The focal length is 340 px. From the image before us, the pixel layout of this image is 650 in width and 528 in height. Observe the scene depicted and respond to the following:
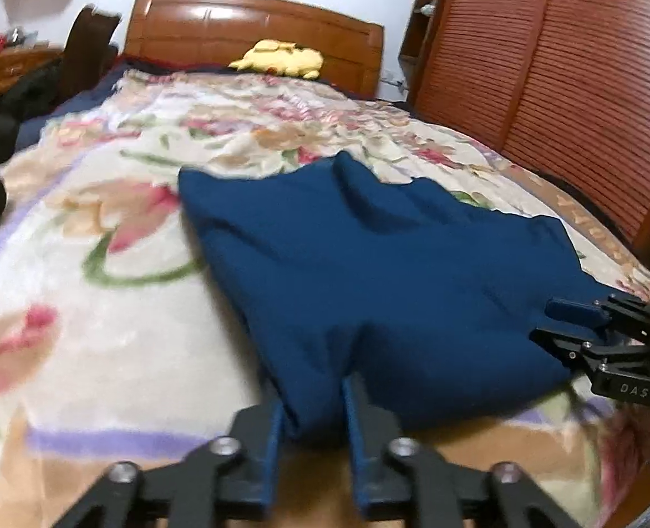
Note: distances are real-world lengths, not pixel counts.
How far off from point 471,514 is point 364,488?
2.9cm

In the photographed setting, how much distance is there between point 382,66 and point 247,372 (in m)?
2.284

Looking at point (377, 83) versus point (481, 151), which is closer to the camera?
point (481, 151)

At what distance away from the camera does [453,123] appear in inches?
56.82

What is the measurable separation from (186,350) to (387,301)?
0.116m

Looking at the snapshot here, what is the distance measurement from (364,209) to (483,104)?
1.310 m

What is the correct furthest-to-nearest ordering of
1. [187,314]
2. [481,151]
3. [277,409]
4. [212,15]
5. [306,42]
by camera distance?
1. [306,42]
2. [212,15]
3. [481,151]
4. [187,314]
5. [277,409]

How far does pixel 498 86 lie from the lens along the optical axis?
1159 mm

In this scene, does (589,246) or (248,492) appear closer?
(248,492)

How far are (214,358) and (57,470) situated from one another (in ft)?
0.336

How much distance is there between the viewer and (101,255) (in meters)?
0.230

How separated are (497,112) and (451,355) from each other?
4.591 feet

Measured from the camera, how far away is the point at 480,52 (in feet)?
4.022

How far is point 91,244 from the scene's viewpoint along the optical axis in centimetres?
23.7

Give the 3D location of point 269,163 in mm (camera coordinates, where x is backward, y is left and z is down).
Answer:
(-481, 80, -149)

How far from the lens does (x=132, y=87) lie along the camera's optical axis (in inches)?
40.35

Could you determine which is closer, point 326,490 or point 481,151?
point 326,490

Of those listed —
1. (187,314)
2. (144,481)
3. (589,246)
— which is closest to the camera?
(144,481)

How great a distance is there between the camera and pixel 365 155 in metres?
0.642

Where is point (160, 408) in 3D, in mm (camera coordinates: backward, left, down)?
(-130, 74, 64)

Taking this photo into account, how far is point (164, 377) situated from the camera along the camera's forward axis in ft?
0.485

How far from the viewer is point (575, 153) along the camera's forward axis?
865 mm

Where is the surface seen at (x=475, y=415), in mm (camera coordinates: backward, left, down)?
(-154, -80, 78)
